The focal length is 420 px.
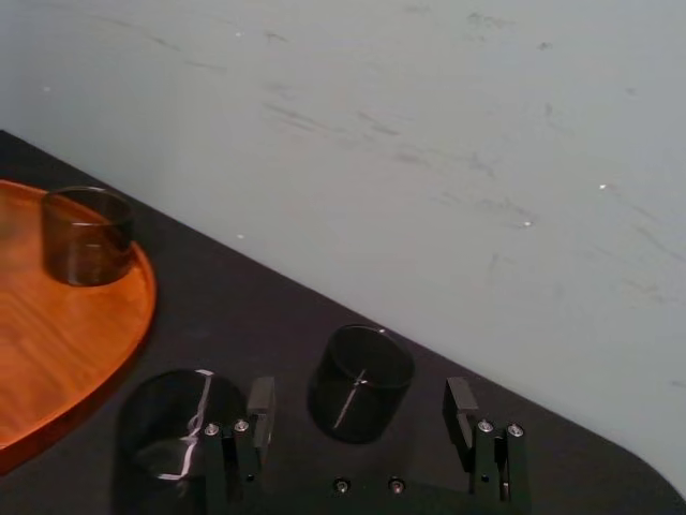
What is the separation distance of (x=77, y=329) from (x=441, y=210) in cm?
32.3

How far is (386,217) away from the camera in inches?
16.93

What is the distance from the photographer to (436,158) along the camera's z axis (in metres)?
0.39

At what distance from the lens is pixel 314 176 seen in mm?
439

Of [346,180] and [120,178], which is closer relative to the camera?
[346,180]

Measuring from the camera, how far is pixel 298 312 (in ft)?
1.40

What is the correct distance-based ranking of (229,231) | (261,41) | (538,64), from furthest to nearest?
(229,231) > (261,41) > (538,64)

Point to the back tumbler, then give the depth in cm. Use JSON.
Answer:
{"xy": [360, 383], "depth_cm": 28.4}

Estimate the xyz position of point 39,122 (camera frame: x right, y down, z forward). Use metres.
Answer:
(-0.392, -0.181, 0.535)

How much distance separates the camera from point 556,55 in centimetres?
33.5

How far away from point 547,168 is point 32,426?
0.41m

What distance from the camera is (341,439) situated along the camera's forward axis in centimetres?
30.4

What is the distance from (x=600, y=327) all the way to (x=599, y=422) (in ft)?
0.35

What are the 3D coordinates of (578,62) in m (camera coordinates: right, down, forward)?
(0.185, -0.160, 0.332)

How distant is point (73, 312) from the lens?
321mm

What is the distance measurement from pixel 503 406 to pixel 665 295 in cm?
17.5

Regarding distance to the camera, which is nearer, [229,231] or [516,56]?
[516,56]

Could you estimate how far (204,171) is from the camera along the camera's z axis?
18.90 inches
